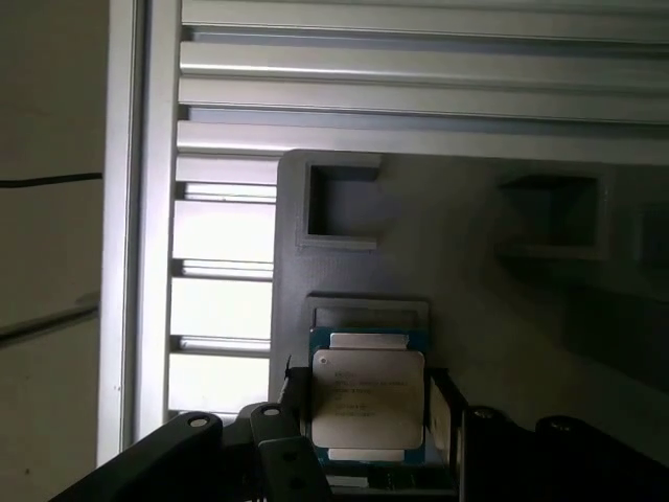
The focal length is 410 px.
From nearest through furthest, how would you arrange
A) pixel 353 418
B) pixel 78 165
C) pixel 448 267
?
pixel 353 418
pixel 448 267
pixel 78 165

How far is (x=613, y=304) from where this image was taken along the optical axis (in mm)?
202

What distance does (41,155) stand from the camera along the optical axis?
3.418 feet

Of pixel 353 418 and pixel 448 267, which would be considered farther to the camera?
pixel 448 267

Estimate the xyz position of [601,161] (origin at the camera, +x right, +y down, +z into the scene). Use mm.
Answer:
(133, -47, 204)

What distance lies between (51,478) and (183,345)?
1.22 m

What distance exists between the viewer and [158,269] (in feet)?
0.70

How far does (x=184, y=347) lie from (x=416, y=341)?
0.12 meters

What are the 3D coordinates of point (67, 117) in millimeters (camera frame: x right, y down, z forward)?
(-681, -351, 1038)

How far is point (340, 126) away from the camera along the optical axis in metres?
0.21

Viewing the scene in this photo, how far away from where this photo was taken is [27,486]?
42.62 inches

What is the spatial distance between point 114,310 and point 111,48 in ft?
0.44

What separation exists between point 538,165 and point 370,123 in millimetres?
85

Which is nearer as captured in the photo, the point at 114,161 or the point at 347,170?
the point at 347,170

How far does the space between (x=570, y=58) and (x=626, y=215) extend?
0.275 ft

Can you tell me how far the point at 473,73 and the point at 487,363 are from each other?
0.14 m

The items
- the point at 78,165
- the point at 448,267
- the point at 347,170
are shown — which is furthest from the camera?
the point at 78,165

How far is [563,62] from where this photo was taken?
205mm

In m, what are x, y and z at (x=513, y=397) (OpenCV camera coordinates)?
(0.089, 0.071, 0.205)

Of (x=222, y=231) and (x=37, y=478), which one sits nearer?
(x=222, y=231)

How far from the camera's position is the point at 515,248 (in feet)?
0.62

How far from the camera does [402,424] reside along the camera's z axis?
0.504 feet

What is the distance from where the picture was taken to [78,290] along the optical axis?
105.0cm
